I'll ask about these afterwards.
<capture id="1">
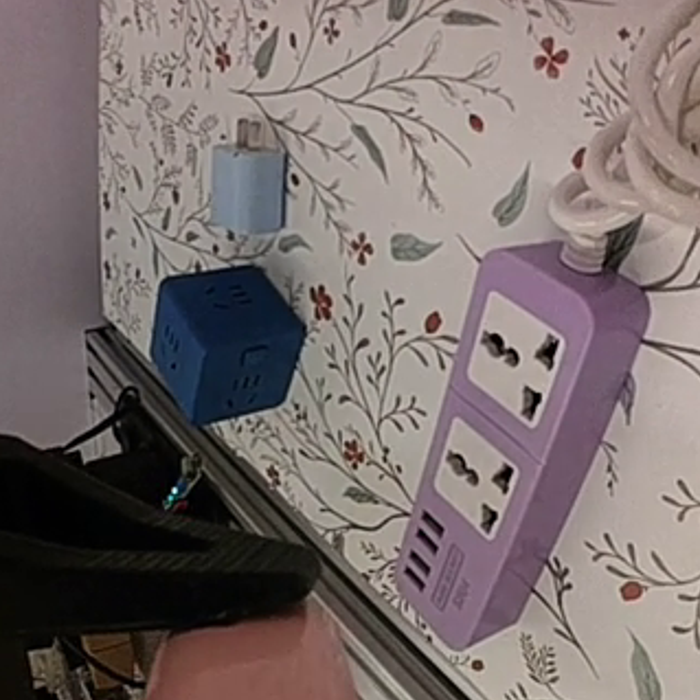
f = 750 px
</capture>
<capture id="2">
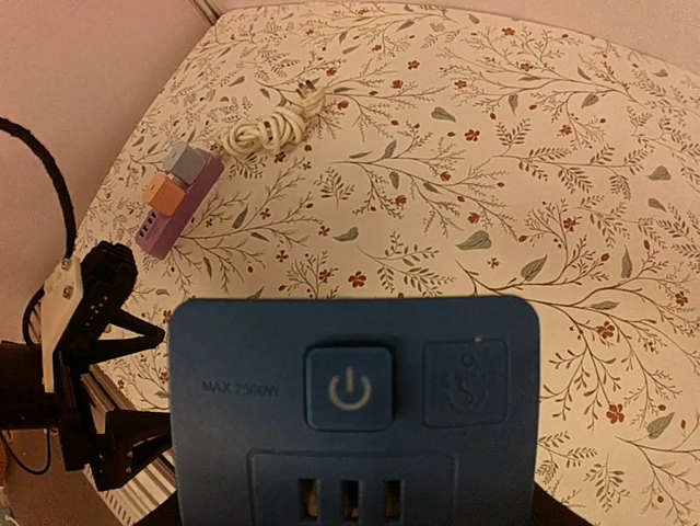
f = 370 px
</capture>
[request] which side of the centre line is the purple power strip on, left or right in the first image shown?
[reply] right
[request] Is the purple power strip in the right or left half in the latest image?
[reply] left
